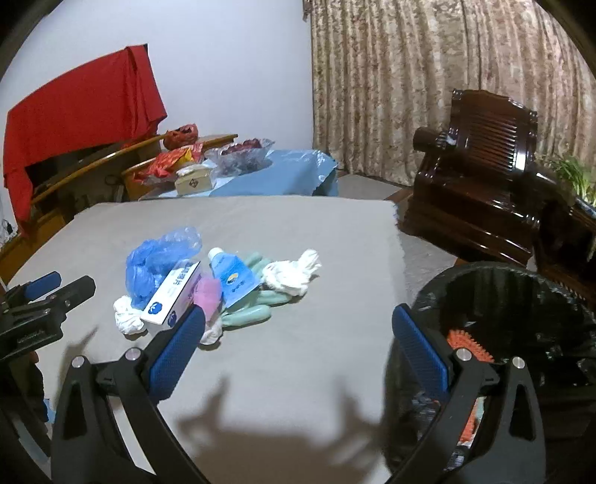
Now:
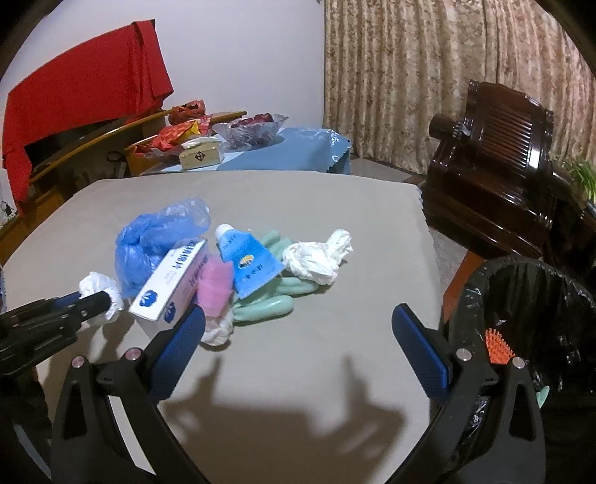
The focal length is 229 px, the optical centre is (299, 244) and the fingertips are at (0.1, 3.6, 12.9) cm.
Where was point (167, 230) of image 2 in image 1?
[167, 253]
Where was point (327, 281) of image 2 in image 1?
[297, 293]
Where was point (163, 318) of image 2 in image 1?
[167, 323]
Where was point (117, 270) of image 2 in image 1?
[128, 286]
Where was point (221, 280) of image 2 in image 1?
[211, 293]
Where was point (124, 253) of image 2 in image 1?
[133, 273]
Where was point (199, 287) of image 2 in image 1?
[194, 299]
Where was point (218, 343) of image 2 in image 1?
[210, 342]
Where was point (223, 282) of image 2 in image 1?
[213, 294]
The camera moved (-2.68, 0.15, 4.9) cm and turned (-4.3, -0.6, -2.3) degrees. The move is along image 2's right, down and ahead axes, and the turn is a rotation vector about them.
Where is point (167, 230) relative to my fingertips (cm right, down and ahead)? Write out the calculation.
Same point in image 1: (167, 253)
Lens distortion: too large to triangulate
Depth by eye ≈ 20.0 cm
Right of the camera ≈ -13.0 cm
Down from the camera ≈ -1.4 cm
Offset = (right, down, depth) − fingertips = (-13.0, -1.4, 20.0) − (0.1, 3.6, 12.9) = (-13.1, -5.0, 7.1) cm
If I closed now, would that point be between the fingertips? no
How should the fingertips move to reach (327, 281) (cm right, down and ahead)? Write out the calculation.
Same point in image 1: (297, 293)
Lens distortion: small
Corrected for the turn = (297, 293) rotated by (4.3, 0.6, 2.3) degrees = (298, 275)
Shift in x = 298 − 327 = -29 px
Pixels from centre = 298 − 299 = -1 px
Depth = (focal length × move right − pixels from centre × move ahead) ÷ shift = (229 × (-2.68) − (-1) × 4.9) ÷ (-29) = (-613.72 − (-4.9)) ÷ (-29) = -608.82 ÷ (-29) = 21.0 cm
Right of the camera = (x − centre x) × depth ÷ focal length = (327 − 299) × 21.0 ÷ 229 = 2.6 cm
Down from the camera = (y − centre y) × depth ÷ focal length = (281 − 244) × 21.0 ÷ 229 = 3.4 cm
Offset = (right, down, depth) − fingertips = (2.6, 3.4, 21.0) − (0.1, 3.6, 12.9) = (2.5, -0.2, 8.1) cm
If I closed now, would that point be between the fingertips? no
